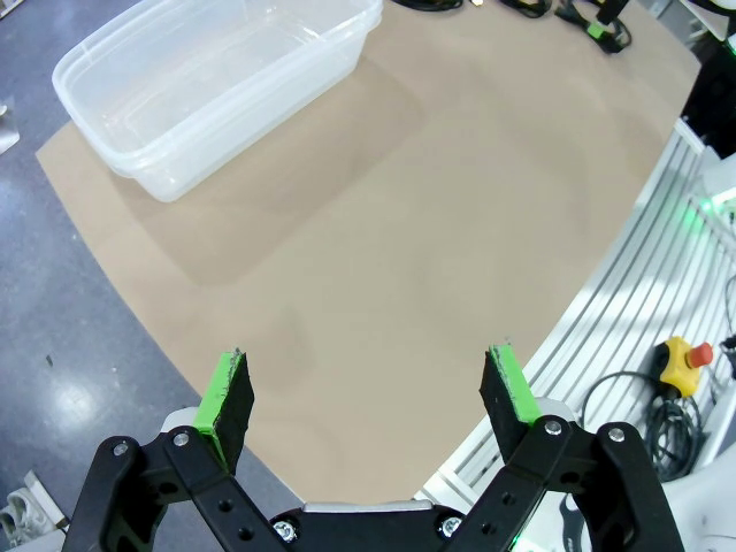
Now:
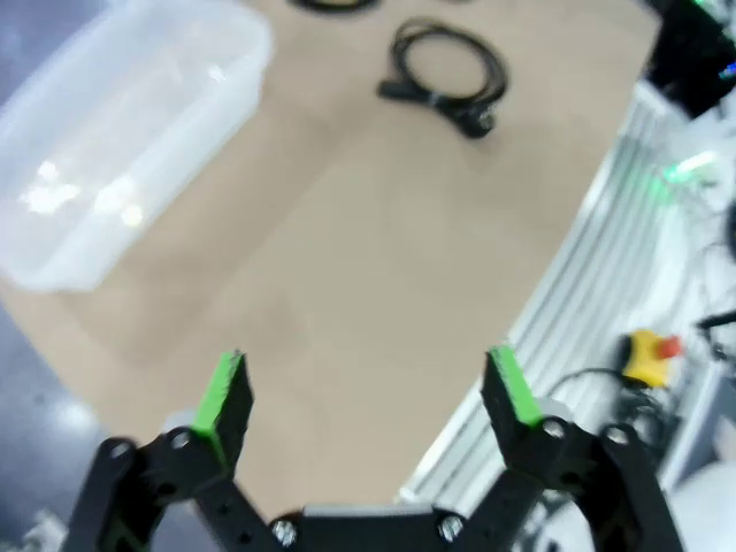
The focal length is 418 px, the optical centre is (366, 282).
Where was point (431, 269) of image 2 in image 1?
[504, 236]
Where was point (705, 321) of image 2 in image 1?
[729, 342]
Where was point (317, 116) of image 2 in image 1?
[407, 90]
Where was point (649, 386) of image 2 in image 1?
[681, 397]
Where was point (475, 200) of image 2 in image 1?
[544, 184]
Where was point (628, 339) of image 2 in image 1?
[664, 346]
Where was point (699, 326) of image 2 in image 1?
[725, 345]
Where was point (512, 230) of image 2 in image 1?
[575, 215]
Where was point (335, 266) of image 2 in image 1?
[416, 219]
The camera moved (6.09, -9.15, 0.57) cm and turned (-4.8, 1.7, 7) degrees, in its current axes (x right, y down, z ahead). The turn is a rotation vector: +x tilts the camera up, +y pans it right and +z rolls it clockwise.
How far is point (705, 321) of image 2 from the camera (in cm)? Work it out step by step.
Match in image 1: (729, 342)
Lens distortion: too large to triangulate
Depth ≈ 56.0 cm
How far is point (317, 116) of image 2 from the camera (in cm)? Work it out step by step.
Match in image 1: (407, 90)
Lens distortion: too large to triangulate
Depth ≈ 45.7 cm
